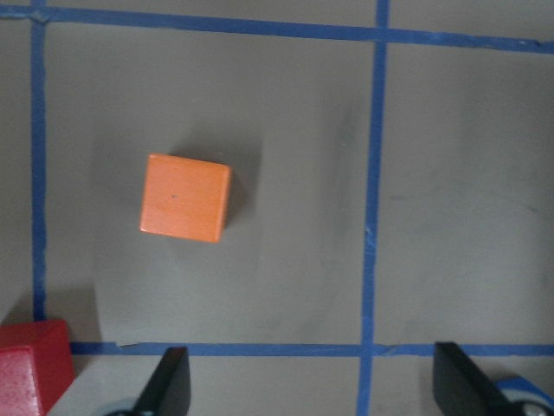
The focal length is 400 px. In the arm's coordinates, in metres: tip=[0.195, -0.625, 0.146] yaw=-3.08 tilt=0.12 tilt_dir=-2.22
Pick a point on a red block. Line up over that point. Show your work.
Red block: at (37, 373)
Spot straight below the gripper: (280, 280)
Error right in the image: about -0.158 m
Error up in the image: about -0.044 m
Image right, in the arm's axes = (cos(yaw), sin(yaw)) = (cos(-3.08), sin(-3.08)) = (-0.998, -0.062)
Image up, in the arm's axes = (-sin(yaw), cos(yaw)) = (0.062, -0.998)
Move = error right * image right + error up * image up = -0.158 * (-0.998, -0.062) + (-0.044) * (0.062, -0.998) = (0.155, 0.054) m
New position = tip + move = (0.195, -0.625) + (0.155, 0.054) = (0.350, -0.571) m
Distance to move = sqrt(0.155^2 + 0.054^2) = 0.164 m
Lined up to begin with (within 0.02 m)? 0.164 >= 0.02, so no
